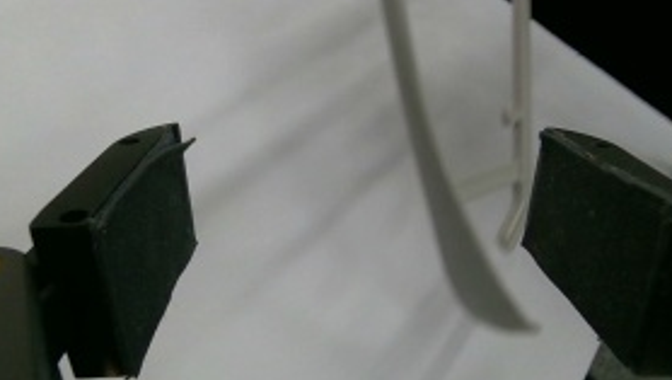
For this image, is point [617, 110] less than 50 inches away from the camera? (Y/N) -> Y
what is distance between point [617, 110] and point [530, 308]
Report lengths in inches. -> Approximately 10.7 inches
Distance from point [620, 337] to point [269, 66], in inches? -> Approximately 11.8 inches
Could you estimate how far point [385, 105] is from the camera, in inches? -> Approximately 14.6 inches
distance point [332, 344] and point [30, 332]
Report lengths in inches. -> Approximately 8.0 inches
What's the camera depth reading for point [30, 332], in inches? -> Approximately 2.5 inches
